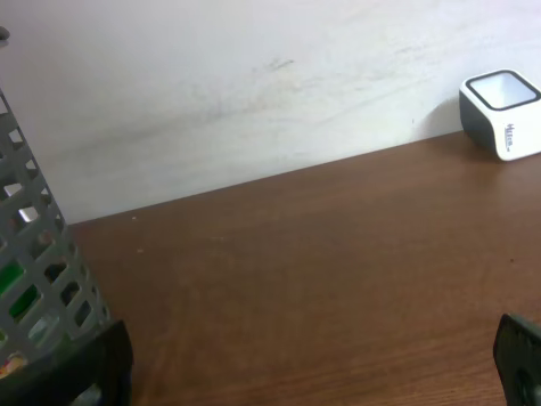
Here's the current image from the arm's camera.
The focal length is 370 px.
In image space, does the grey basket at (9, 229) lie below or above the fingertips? Above
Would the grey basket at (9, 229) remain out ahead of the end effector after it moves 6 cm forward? Yes
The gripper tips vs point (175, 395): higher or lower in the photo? Higher
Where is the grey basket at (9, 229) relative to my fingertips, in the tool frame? Left 19.3 cm; down 4.3 cm; forward 13.0 cm
